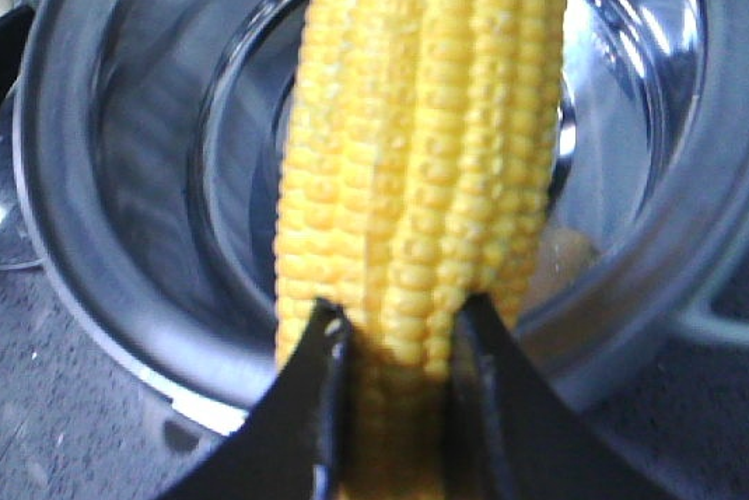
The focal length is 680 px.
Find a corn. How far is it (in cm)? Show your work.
Location: (420, 149)
Edge pixels: (286, 155), (546, 185)
Size in pixels = sqrt((546 - 286)^2 + (185 - 155)^2) = 262 px
Real size: about 3.9 cm
Depth = focal length * real size / size in pixels = 680 * 3.9 / 262 = 10.1 cm
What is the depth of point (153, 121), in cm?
26.7
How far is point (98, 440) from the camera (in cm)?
32.2
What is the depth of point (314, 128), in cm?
9.9
